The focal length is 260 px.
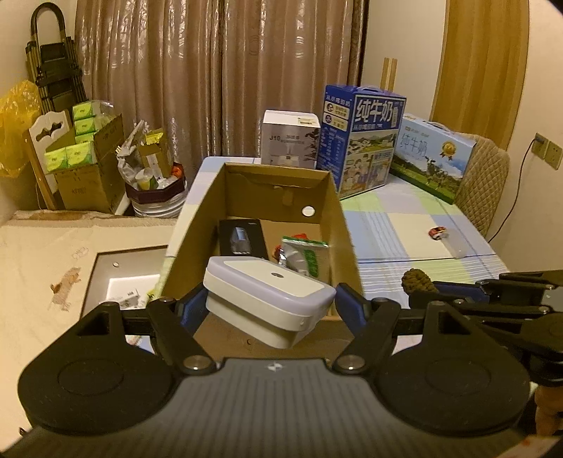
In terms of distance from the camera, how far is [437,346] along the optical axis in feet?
0.19

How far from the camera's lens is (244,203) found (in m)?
0.56

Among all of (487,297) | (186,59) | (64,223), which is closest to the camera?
(487,297)

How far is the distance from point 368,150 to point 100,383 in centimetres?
67.9

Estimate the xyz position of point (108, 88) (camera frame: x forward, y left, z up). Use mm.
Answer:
(1353, 1131, 911)

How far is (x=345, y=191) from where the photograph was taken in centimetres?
65.9

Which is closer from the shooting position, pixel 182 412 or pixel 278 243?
pixel 182 412

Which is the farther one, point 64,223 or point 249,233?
point 64,223

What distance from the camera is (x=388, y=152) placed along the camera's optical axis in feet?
2.23

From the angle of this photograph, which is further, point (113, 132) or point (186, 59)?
point (186, 59)

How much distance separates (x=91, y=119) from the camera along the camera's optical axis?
3.419ft

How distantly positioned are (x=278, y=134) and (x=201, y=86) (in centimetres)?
115.8

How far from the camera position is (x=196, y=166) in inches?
70.08

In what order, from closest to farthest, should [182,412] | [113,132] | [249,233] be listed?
[182,412]
[249,233]
[113,132]

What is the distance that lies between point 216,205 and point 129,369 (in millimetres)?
444

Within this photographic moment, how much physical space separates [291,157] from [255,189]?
5.97 inches

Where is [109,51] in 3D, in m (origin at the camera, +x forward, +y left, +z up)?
(1.201, 1.091, 1.135)

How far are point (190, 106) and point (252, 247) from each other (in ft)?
4.72

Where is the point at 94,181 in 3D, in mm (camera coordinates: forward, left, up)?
(940, 783, 182)

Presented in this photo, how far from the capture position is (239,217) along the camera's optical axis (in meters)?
0.58

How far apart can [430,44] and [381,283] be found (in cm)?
87.7

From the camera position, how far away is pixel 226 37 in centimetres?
122.0

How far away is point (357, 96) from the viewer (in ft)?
1.65
